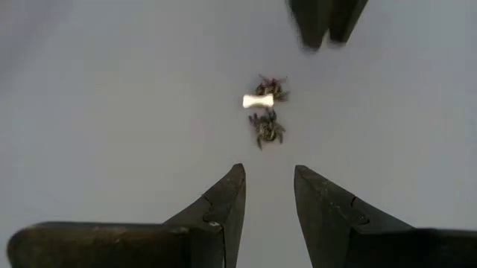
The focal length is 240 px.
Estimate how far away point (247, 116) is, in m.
0.20
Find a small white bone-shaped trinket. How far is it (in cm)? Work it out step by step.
Position in the image: (252, 100)
Edge pixels: (243, 101), (272, 100)
Apparent size = √((272 − 243)² + (101 − 100)²) = 29 px
Physical size ≈ 2.5 cm
Distance = focal length × physical size ÷ apparent size = 240 × 2.5 ÷ 29 = 20.7 cm
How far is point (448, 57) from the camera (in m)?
0.22
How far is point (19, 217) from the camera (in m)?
0.17
